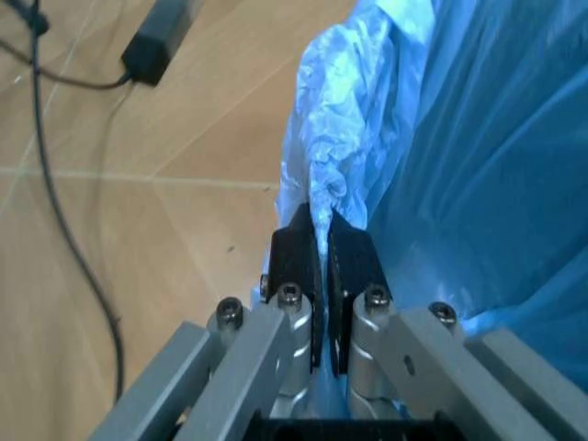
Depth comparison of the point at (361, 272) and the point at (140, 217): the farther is the point at (140, 217).
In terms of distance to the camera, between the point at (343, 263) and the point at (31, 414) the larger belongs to the point at (31, 414).
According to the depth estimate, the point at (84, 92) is 448 mm from the camera.
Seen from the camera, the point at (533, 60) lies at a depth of 158 mm.
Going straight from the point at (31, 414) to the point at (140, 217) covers 184 mm.
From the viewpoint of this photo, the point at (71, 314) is 335 mm away.
